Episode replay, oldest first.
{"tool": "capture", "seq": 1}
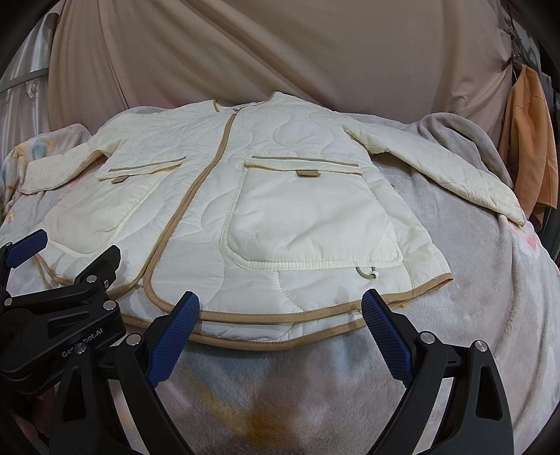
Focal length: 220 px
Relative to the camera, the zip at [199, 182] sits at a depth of 0.214m.
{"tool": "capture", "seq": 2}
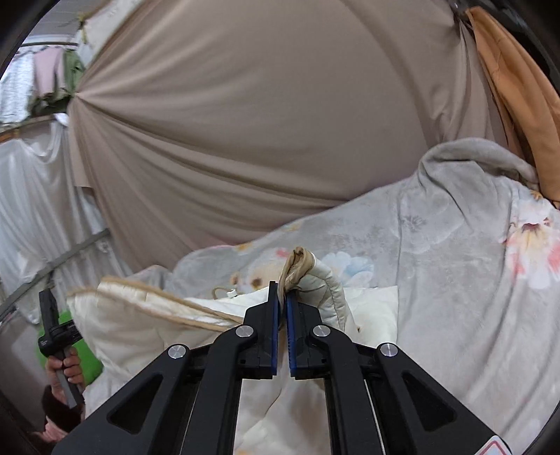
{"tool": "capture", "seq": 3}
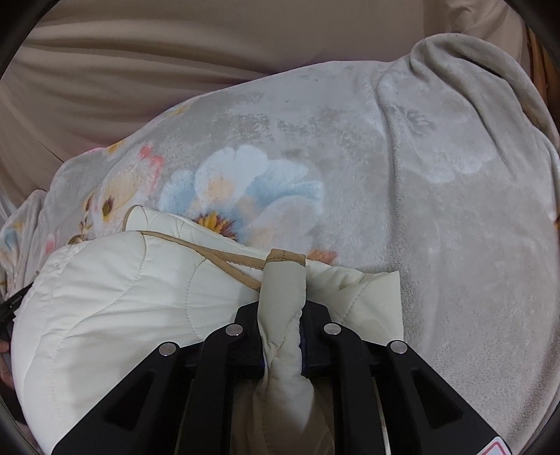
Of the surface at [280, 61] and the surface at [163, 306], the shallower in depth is the surface at [163, 306].
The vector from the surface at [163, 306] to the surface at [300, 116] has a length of 0.224m.
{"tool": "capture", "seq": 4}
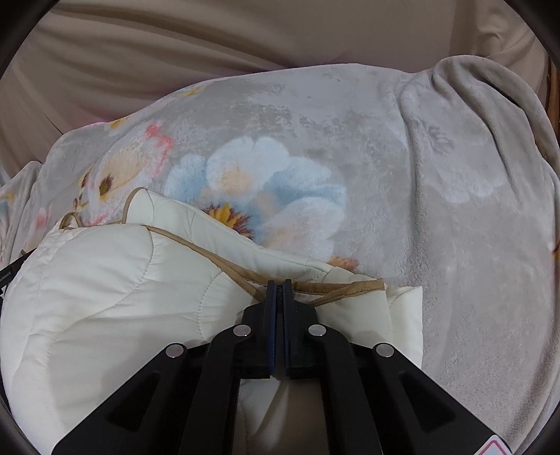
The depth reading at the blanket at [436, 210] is 0.131m.
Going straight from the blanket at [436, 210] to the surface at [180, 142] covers 0.257m.
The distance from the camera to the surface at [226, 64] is 0.285m.
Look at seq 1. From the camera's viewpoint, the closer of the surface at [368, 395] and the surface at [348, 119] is the surface at [368, 395].
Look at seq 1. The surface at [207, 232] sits 0.155m from the camera.
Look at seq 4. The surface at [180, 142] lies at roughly 0.208m from the camera.
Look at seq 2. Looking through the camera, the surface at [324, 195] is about 0.641m away.
